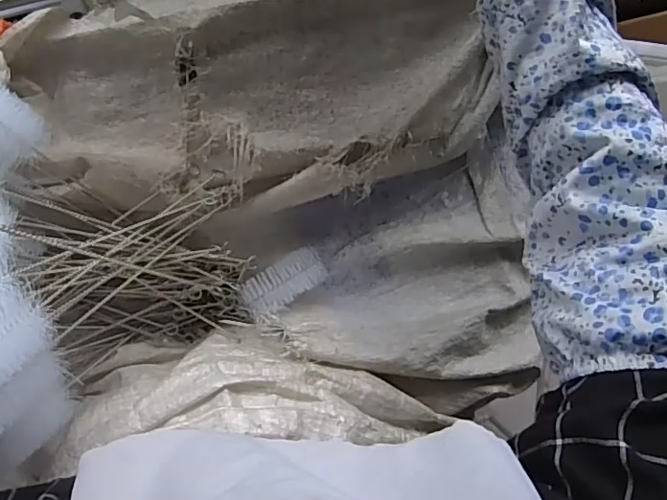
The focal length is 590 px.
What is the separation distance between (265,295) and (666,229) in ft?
1.077

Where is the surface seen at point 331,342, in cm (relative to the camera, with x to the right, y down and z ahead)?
(-0.1, 7.2, 45.7)

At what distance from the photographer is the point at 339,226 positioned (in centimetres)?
52.3

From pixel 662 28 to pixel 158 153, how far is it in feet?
3.139

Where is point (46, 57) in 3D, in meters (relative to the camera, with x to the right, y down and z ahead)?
(-0.212, -0.149, 0.391)

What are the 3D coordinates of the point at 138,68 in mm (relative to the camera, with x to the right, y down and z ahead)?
(-144, -138, 412)

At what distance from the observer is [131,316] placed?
44.9cm

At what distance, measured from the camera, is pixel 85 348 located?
0.417 meters

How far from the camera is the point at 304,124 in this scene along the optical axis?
1.514ft

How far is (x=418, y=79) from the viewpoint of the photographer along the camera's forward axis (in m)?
0.466

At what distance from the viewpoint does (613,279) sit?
0.855ft

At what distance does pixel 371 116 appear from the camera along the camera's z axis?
1.529 ft

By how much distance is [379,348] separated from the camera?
1.531 ft

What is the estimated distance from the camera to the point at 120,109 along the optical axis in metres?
0.417
